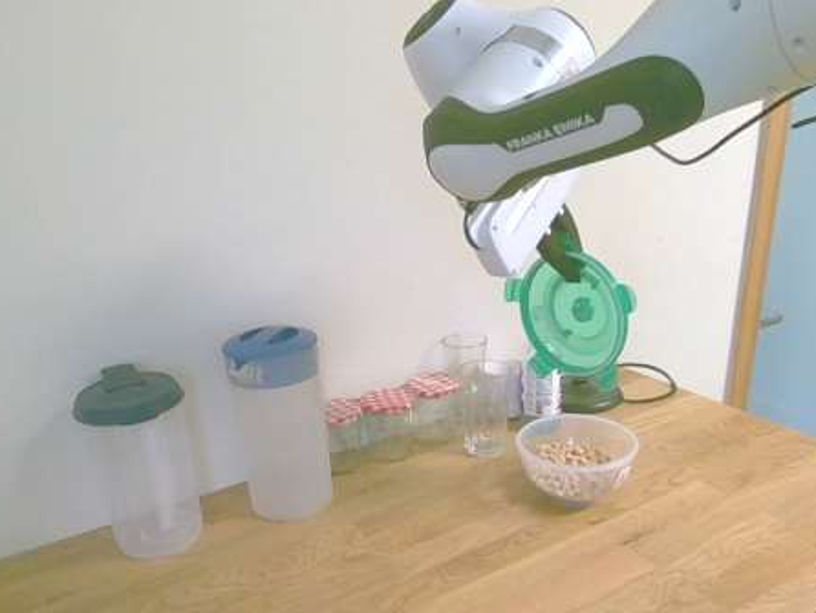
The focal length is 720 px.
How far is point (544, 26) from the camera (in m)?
0.605
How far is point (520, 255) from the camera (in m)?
0.782
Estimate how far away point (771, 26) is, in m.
0.412
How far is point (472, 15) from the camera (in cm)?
63.6
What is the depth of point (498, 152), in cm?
57.3
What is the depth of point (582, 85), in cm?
49.2
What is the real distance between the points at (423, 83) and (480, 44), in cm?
7.0
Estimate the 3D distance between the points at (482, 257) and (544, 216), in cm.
8.7
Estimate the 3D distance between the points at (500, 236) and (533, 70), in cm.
19.0
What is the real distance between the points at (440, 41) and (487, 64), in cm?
6.9
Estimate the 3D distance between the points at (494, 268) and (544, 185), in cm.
10.6
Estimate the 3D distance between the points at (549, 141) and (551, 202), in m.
0.269
